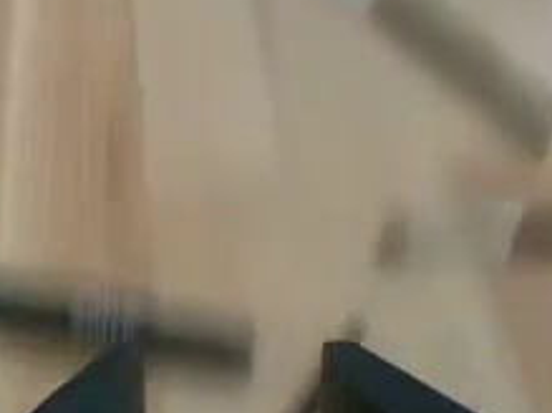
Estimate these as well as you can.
The depth of the spot at 419,305 is 22.4cm.
The distance separating the spot at 129,6 and the spot at 525,177 is roughly 14.8cm.
The spot at 3,366 lies at roughly 20.1cm from the camera.
The Euclidean distance from the spot at 432,368 to the spot at 3,366 measures 10.9cm.
Going straight from the spot at 419,305 to the spot at 460,132 covers 6.8cm.
The camera is separated from the spot at 460,132 by 26.6cm.
